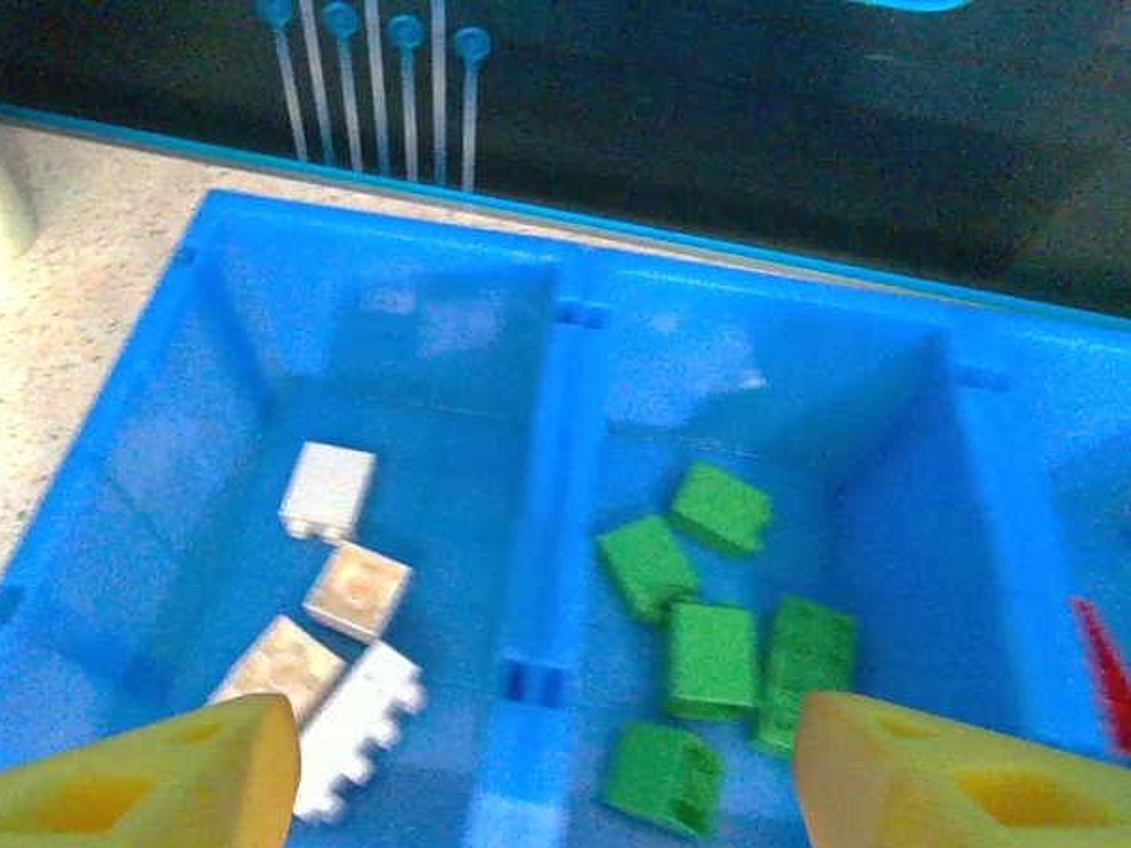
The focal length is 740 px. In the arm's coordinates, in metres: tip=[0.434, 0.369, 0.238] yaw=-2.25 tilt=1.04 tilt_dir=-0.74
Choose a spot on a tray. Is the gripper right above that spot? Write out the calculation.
Tray: at (382, 311)
Spot straight below the gripper: (505, 833)
Offset right in the image ≈ -0.057 m
Offset up in the image ≈ 0.210 m
Image right, in the arm's axes = (cos(yaw), sin(yaw)) = (cos(-2.25), sin(-2.25)) = (-0.628, -0.778)
Image up, in the arm's axes = (-sin(yaw), cos(yaw)) = (0.778, -0.628)
Move = offset right × image right + offset up × image up = -0.057 × (-0.628, -0.778) + 0.210 × (0.778, -0.628) = (0.199, -0.088) m
New position = tip + move = (0.434, 0.369) + (0.199, -0.088) = (0.633, 0.281) m
Distance to move = √(0.199² + (-0.088)²) = 0.218 m
Lined up (within 0.02 m)? 0.218 ≥ 0.02, so no
